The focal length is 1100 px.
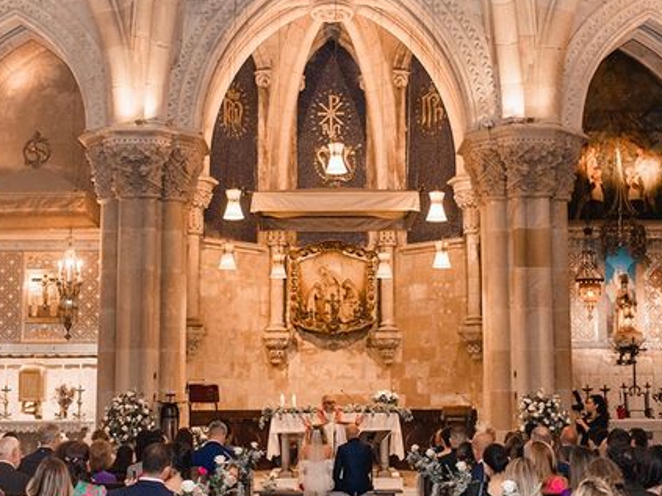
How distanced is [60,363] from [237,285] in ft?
16.2

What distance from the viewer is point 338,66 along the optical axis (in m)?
25.9

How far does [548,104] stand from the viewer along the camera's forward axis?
16.0 m

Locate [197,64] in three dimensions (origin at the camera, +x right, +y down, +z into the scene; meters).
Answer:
(-2.09, -2.87, 17.28)

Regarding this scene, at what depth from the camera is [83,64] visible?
1703cm

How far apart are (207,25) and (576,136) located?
6.05m

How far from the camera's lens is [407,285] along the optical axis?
24257 millimetres

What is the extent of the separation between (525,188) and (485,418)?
3716 millimetres

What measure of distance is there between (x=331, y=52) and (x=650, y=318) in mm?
9834

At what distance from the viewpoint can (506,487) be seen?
20.1 ft

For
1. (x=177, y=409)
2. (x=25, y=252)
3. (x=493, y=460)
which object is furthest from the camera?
(x=25, y=252)

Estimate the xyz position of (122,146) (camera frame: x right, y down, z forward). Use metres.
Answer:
(-3.05, -1.49, 16.15)

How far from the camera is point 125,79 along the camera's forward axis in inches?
641

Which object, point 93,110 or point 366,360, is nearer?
point 93,110

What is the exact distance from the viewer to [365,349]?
24.2 m

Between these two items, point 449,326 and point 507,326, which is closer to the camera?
point 507,326

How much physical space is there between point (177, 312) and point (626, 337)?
8.50 meters

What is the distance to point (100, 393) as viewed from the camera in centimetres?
1606

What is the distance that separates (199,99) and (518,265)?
5.53m

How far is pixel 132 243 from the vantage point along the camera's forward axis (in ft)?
52.9

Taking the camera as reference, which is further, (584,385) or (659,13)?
(584,385)

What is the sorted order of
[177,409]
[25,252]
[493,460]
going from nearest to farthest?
[493,460], [177,409], [25,252]

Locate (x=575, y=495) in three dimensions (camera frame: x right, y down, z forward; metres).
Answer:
(1.14, 1.15, 5.11)
